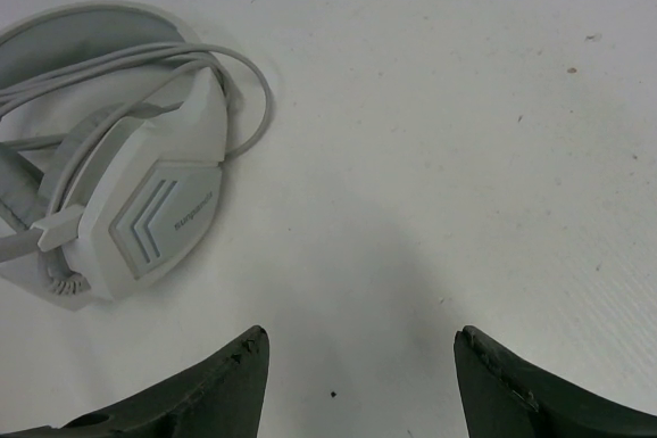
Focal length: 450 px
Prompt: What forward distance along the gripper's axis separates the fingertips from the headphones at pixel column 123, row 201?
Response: 3.5in

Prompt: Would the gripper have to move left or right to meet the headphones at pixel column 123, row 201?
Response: left

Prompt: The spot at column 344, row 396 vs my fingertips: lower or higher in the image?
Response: lower

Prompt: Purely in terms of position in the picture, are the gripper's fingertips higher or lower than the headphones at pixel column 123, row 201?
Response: lower

